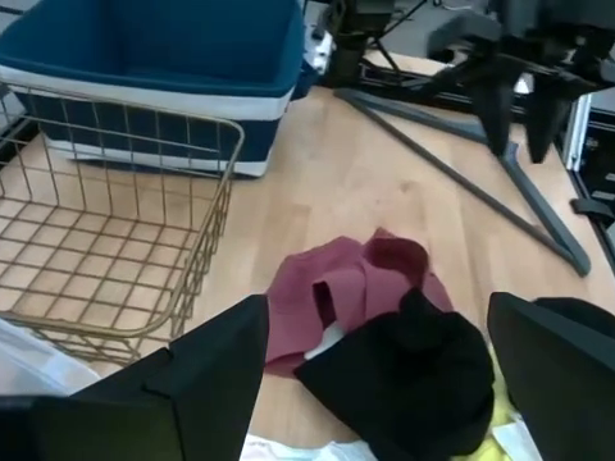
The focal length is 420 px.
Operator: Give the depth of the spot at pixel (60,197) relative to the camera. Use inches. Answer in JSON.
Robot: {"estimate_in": 18.3}
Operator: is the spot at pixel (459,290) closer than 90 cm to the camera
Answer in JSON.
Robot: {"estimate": true}
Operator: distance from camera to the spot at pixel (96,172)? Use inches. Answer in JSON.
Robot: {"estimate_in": 19.6}
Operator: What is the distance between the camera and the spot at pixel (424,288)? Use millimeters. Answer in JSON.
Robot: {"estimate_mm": 377}
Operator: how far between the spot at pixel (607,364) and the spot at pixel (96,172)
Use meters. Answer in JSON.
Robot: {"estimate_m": 0.531}
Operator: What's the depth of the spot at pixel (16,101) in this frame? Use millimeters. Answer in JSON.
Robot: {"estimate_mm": 539}
